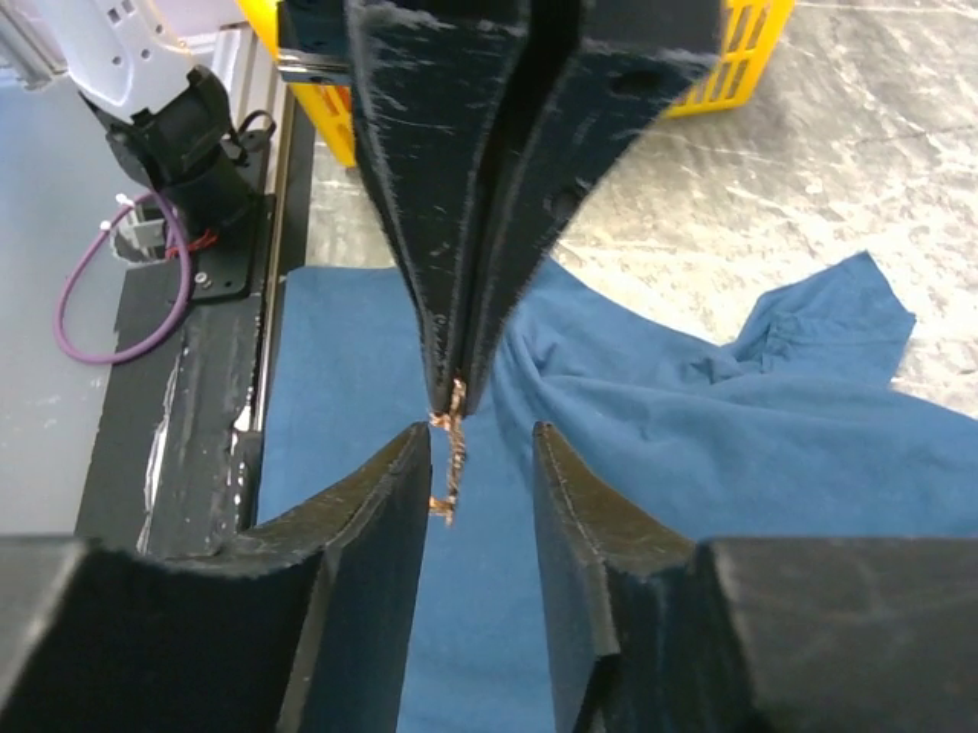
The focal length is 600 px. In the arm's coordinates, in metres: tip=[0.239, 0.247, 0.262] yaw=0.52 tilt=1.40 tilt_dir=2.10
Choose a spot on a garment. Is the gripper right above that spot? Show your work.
Garment: pixel (775, 431)
Going straight down, the gripper lands at: (530, 597)
Offset right in the picture: about 0.127 m
Offset up in the picture: about 0.060 m
Picture right, in the arm's axes = (cos(yaw), sin(yaw)) = (cos(0.52), sin(0.52)) = (0.868, 0.497)
Picture up, in the arm's axes = (-sin(yaw), cos(yaw)) = (-0.497, 0.868)
Move = offset right * picture right + offset up * picture up = 0.127 * (0.868, 0.497) + 0.060 * (-0.497, 0.868) = (0.080, 0.115) m
Goal = tip + move = (0.239, 0.247) + (0.080, 0.115) = (0.319, 0.362) m
Distance to move = sqrt(0.080^2 + 0.115^2) = 0.140 m
Lined up (within 0.02 m)? 0.140 >= 0.02, so no
